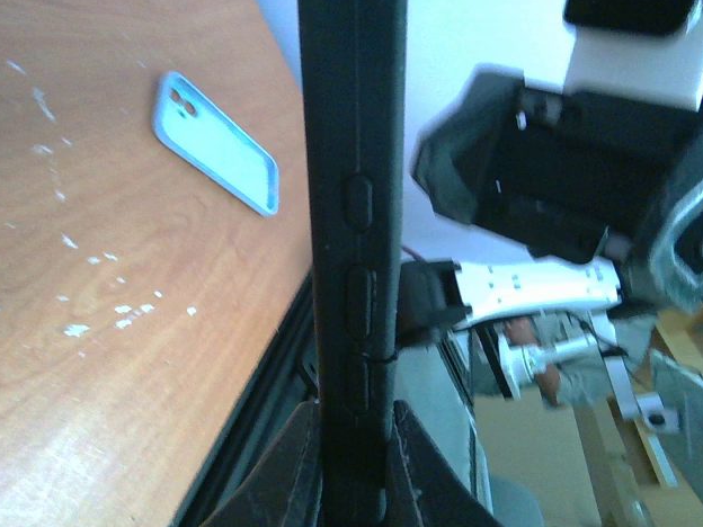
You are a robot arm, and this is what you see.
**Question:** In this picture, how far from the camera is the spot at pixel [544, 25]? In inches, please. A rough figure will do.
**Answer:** 23

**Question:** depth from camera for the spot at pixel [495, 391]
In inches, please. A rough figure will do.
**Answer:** 56

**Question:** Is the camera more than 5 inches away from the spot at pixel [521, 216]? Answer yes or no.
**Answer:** Yes

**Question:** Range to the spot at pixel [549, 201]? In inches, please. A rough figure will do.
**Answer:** 7

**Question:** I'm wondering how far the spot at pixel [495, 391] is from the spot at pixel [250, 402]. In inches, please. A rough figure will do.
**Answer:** 49

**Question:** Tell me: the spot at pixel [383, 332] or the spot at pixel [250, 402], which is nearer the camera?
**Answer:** spot at pixel [383, 332]

